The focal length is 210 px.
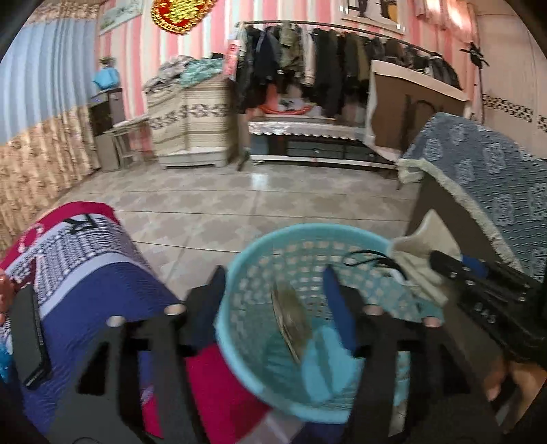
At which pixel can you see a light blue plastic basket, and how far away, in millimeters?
(239,273), 225 millimeters

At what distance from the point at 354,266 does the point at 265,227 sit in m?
0.829

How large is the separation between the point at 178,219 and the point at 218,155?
835 mm

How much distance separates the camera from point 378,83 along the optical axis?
1.153 meters

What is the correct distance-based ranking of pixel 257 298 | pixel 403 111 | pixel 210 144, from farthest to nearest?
pixel 210 144
pixel 403 111
pixel 257 298

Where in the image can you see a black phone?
[31, 338]

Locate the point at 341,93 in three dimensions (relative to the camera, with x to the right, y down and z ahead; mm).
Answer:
(518, -952, 1360)

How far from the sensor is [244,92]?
1374 mm

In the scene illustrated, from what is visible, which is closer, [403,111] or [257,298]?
[257,298]

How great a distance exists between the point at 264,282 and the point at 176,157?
1849 mm

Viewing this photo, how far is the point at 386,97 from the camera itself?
1.203 m

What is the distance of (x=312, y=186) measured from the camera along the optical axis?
1.530m

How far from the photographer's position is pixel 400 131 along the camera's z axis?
135.6 cm

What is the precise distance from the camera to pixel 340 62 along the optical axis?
1.239 metres

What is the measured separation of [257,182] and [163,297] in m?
1.419

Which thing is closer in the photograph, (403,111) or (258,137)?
(403,111)

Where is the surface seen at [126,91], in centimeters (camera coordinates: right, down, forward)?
(-179.8, -154.7, 176.6)

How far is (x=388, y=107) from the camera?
124.6 centimetres

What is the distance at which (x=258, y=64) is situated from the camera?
50.00 inches

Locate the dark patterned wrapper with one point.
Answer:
(291,318)
